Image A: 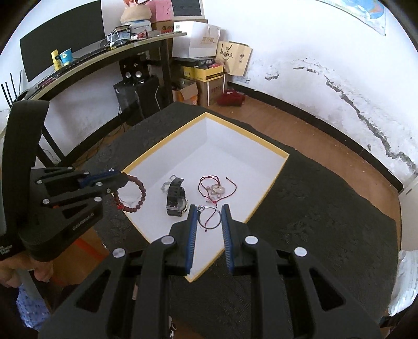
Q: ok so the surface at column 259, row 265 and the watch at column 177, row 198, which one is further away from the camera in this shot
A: The watch at column 177, row 198
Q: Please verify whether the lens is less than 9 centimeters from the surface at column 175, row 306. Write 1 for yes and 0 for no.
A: 0
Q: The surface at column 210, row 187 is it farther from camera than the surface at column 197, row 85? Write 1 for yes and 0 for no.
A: 0
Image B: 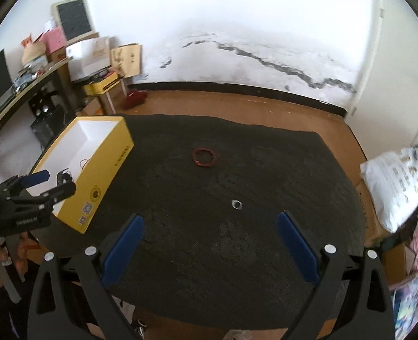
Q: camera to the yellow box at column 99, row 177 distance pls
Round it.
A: Roughly 36 centimeters
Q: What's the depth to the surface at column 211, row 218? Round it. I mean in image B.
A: Roughly 35 centimeters
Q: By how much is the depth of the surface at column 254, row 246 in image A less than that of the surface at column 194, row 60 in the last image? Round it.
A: 130 centimeters
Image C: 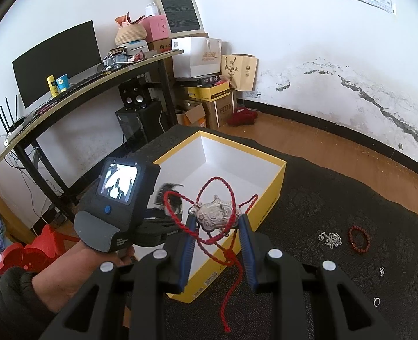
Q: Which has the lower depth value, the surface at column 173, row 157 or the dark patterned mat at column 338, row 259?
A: The dark patterned mat at column 338, row 259
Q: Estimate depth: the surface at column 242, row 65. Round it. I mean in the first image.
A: Roughly 129 centimeters
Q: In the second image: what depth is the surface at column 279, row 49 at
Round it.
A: Roughly 113 centimeters
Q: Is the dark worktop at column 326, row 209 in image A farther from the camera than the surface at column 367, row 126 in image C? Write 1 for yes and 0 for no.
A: 0
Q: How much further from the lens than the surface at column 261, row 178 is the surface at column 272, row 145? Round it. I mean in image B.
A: Roughly 7 centimeters
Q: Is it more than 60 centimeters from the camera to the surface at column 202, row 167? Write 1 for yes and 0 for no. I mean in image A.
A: 0
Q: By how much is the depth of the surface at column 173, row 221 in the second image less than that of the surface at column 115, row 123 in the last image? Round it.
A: 96 centimeters
